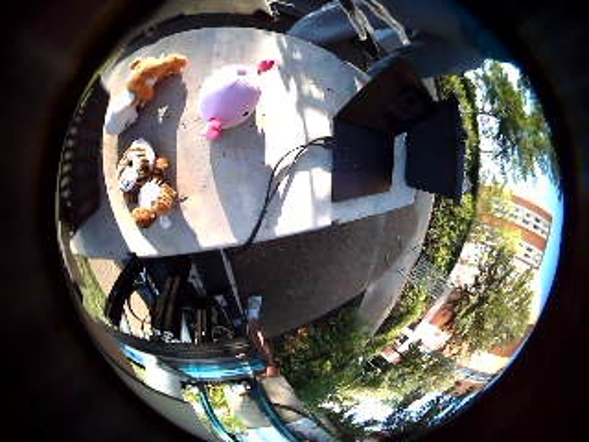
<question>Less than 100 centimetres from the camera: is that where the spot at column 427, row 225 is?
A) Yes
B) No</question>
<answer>B) No</answer>
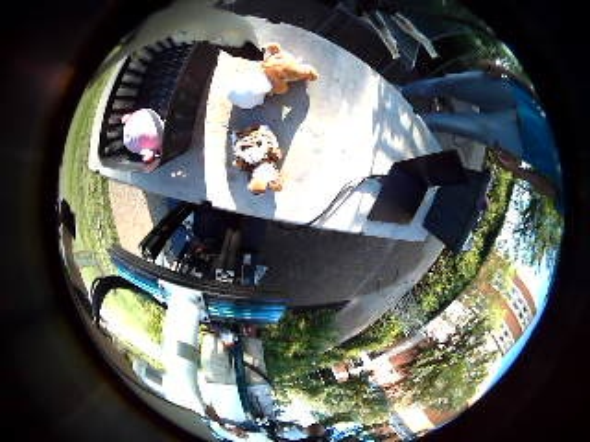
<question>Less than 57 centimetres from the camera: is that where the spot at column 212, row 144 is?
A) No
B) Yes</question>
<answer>B) Yes</answer>
